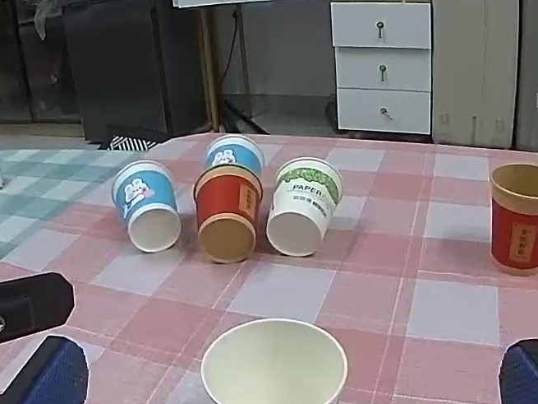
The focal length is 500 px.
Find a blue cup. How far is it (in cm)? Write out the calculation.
Position in the image: (144, 188)
Opposite edges: (121, 217), (175, 194)
Size in pixels = √((175 − 121)² + (217 − 194)²) = 59 px
Actual size ≈ 6.2 cm
Distance from the camera = focal length × actual size ÷ size in pixels = 500 × 6.2 ÷ 59 = 52.5 cm
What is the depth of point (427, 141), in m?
1.936
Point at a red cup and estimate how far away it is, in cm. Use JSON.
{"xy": [537, 202], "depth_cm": 39.3}
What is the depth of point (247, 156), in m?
0.593
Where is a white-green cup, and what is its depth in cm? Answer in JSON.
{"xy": [272, 377], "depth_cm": 27.9}
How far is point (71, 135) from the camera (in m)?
2.563
